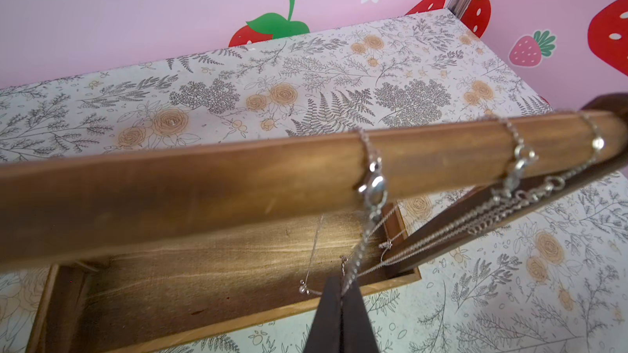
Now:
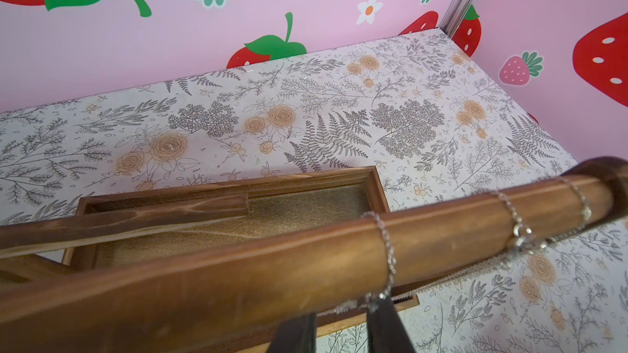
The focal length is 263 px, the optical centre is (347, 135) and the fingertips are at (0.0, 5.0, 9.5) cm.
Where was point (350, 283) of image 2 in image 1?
[324, 189]
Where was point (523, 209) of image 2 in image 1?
[526, 132]
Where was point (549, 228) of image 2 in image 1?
[555, 156]
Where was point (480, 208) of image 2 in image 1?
[476, 129]
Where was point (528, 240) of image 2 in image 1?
[530, 164]
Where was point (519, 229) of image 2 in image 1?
[521, 149]
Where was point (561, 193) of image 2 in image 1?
[570, 121]
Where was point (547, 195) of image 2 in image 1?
[553, 122]
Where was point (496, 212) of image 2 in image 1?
[495, 133]
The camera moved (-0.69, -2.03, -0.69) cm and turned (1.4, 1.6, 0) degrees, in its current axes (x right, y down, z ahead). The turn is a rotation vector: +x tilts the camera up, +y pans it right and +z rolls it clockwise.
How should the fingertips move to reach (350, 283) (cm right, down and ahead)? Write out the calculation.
In image 1: (324, 189)
Lens distortion: small
Corrected for the turn = (324, 189) rotated by (-1.4, -1.6, 0) degrees = (316, 196)
Disparity in y = 196 - 283 = -87 px
Pixels from centre = 196 - 135 = 61 px
Depth = (focal length * move down - pixels from centre * move ahead) / disparity = (263 * (-2.03) - 61 * (-0.69)) / (-87) = (-533.89 - (-42.09)) / (-87) = -491.8 / (-87) = 5.7 cm
Right of the camera ~ 0.1 cm
Down from the camera ~ 3.0 cm
From the fingertips = (right, down, depth) - fingertips = (0.1, 3.0, 5.7) - (0.0, 5.0, 9.5) = (0.1, -2.0, -3.8) cm
If I closed now, would that point be between the fingertips? no
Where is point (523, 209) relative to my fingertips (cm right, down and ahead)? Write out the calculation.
In image 1: (526, 132)
Lens distortion: small
Corrected for the turn = (526, 132) rotated by (-1.4, -1.6, 0) degrees = (515, 138)
Disparity in y = 138 - 209 = -71 px
Pixels from centre = 138 - 135 = 3 px
Depth = (focal length * move down - pixels from centre * move ahead) / disparity = (263 * (-2.03) - 3 * (-0.69)) / (-71) = (-533.89 - (-2.07)) / (-71) = -531.82 / (-71) = 7.5 cm
Right of the camera = (x - centre x) * depth / focal length = (523 - 347) * 7.5 / 263 = 5.0 cm
Down from the camera = (y - centre y) * depth / focal length = (209 - 135) * 7.5 / 263 = 2.1 cm
From the fingertips = (right, down, depth) - fingertips = (5.0, 2.1, 7.5) - (0.0, 5.0, 9.5) = (5.0, -2.9, -2.0) cm
If I closed now, would that point be between the fingertips? no
